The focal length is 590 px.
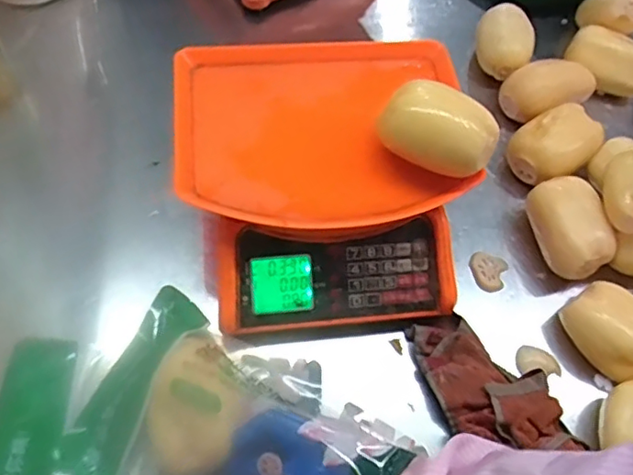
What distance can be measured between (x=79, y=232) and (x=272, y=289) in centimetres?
114.3

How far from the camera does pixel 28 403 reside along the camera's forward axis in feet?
1.775

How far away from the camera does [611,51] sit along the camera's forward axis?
2.412 feet

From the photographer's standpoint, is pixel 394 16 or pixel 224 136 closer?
pixel 224 136

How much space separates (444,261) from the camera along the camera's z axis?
0.570 metres

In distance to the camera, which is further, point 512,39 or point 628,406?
point 512,39

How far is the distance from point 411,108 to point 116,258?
4.179ft

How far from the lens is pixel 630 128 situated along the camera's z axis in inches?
30.17

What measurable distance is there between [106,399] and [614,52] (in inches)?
27.80

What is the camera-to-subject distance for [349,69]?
62.9cm

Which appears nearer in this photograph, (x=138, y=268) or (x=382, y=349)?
(x=382, y=349)

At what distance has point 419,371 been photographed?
0.583m

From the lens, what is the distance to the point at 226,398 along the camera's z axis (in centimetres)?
48.0

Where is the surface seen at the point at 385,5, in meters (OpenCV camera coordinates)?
(0.098, -0.328, 0.828)

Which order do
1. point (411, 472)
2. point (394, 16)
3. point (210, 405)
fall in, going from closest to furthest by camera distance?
point (411, 472), point (210, 405), point (394, 16)

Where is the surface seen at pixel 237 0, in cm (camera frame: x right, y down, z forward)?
(-10.9, -32.7, 80.8)

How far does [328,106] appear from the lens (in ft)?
2.001

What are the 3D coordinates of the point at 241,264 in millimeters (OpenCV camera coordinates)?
(-71, 26, 553)

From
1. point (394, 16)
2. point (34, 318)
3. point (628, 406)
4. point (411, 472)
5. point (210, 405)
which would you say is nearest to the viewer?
point (411, 472)

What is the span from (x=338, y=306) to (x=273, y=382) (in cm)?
9.5

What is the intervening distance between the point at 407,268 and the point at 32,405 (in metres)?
0.374

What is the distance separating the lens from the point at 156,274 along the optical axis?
5.397 ft

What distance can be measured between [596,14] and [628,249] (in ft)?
1.133
